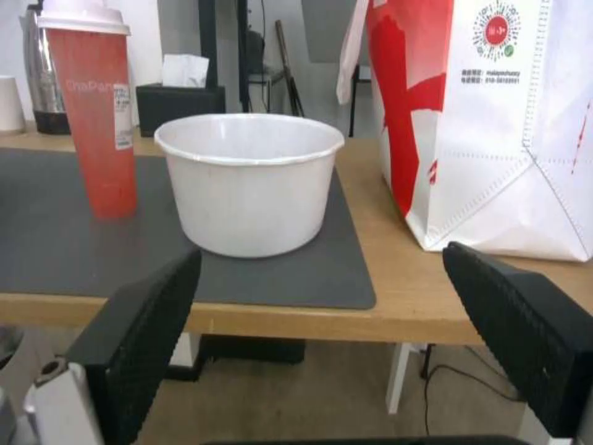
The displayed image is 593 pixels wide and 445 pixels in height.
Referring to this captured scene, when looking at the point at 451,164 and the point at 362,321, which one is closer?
the point at 362,321

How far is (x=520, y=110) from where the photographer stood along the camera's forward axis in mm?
324

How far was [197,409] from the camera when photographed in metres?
1.165

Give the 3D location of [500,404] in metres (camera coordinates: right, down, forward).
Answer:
(0.851, 0.565, 1.240)

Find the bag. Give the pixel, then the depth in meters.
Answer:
(495,123), 0.331 meters

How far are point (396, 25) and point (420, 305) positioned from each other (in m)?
0.255

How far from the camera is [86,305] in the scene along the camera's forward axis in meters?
0.275

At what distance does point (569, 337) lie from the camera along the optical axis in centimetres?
7.2

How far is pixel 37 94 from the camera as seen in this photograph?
74.8cm

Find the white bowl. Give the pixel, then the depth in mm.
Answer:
(249, 182), 290 mm

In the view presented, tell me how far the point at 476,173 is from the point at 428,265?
97mm

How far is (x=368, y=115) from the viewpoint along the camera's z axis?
339.2cm

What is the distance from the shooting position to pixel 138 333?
7.6 cm

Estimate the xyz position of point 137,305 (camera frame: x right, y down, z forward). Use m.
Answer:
(-0.044, 0.017, 0.082)

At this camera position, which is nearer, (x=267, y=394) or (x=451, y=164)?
(x=451, y=164)

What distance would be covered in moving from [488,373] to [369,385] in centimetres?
55.4

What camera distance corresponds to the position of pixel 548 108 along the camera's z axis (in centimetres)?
32.0

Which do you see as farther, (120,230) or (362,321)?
(120,230)

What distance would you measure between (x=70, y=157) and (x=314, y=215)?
0.562 m
